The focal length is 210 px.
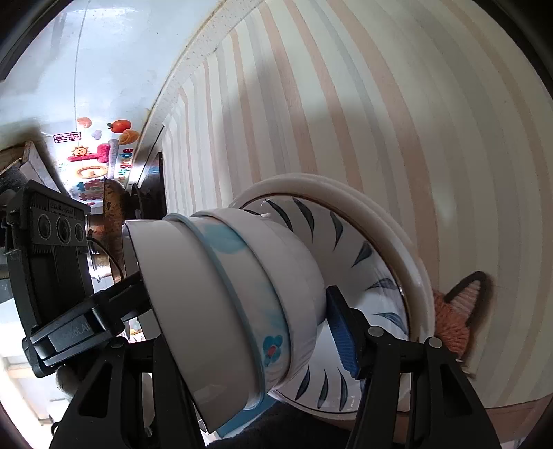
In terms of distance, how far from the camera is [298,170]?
15.0 cm

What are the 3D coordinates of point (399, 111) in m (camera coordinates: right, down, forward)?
(0.068, -0.068, 0.090)

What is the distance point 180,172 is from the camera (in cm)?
32.2

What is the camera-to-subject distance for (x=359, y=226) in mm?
96

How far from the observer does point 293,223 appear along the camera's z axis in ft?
0.41

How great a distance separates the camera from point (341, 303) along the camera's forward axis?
0.323ft

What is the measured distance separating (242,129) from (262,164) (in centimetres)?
4.8

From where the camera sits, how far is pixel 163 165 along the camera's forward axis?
401mm

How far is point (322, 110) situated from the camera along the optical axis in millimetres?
125

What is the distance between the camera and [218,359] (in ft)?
0.21

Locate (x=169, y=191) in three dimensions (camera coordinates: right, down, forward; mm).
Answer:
(-212, -84, 380)

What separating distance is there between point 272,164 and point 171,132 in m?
0.30

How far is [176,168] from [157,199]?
164 millimetres

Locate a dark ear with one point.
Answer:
(459, 311)

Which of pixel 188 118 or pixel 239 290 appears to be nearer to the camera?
pixel 239 290

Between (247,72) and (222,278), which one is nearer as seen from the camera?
(222,278)

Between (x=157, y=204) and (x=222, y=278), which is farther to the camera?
(x=157, y=204)

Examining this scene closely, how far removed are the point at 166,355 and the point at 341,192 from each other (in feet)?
0.35
